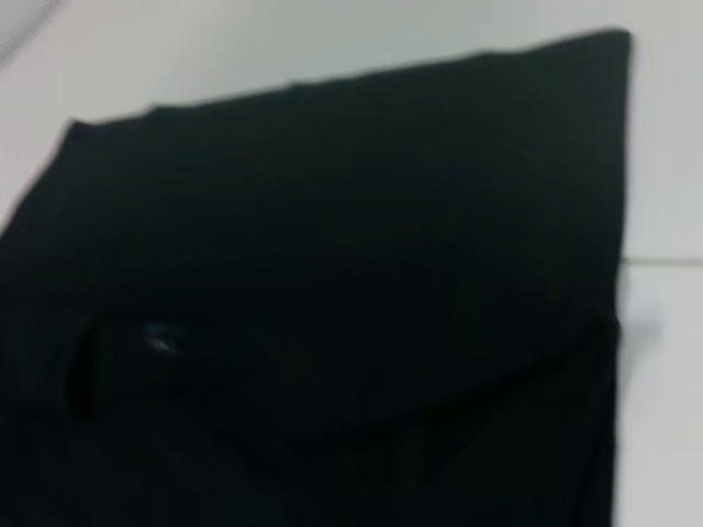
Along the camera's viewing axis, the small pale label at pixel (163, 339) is 437 millimeters out.
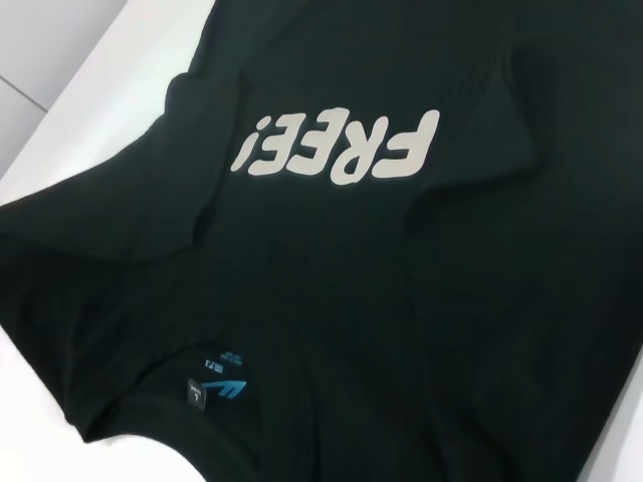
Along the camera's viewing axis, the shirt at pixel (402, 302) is 307 millimeters out.
